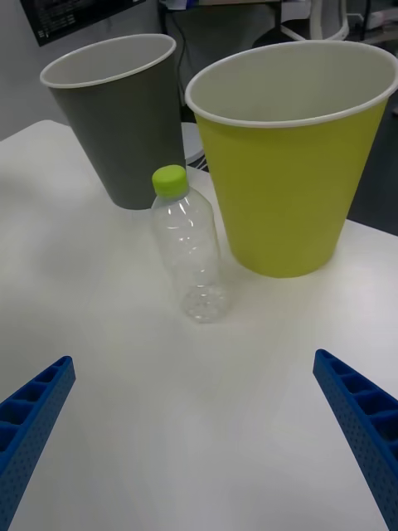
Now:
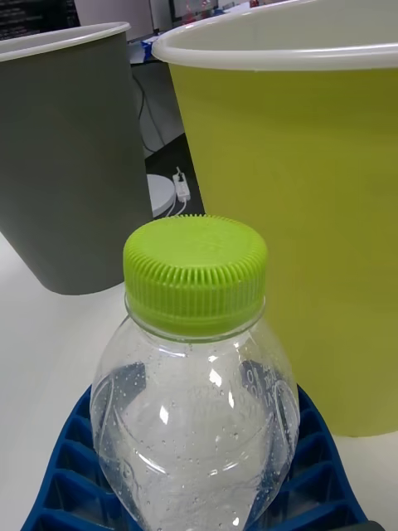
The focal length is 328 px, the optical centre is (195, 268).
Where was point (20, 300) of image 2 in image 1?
[101, 212]
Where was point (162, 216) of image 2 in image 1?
[193, 164]
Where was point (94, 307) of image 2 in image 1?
[146, 217]
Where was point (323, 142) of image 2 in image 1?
[232, 142]
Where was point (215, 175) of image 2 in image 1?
[207, 147]
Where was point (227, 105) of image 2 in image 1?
[208, 126]
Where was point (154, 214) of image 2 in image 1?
[187, 162]
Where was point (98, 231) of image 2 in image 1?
[152, 170]
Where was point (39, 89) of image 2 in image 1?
[129, 92]
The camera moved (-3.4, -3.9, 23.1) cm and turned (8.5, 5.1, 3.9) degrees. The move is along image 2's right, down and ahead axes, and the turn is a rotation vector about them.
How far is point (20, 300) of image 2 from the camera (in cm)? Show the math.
Same point in image 1: (101, 212)
Lens distortion: small
Without the rotation = (101, 212) rotated by (-8.5, -5.1, -3.9) degrees = (68, 268)
Parallax in x = 68 - 20 = 48 px
Pixels from centre = 68 - 195 = -127 px
Depth = (focal length * move right - pixels from centre * move ahead) / parallax = (328 * (-3.4) - (-127) * 23.1) / 48 = (-1115.2 - (-2933.7)) / 48 = 1818.5 / 48 = 37.9 cm
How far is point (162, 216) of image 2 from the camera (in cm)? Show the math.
Same point in image 1: (193, 164)
Lens distortion: small
Without the rotation = (193, 164) rotated by (-8.5, -5.1, -3.9) degrees = (159, 216)
Parallax in x = 159 - 162 = -3 px, too small to triangulate
Depth by eye ~ 187.1 cm
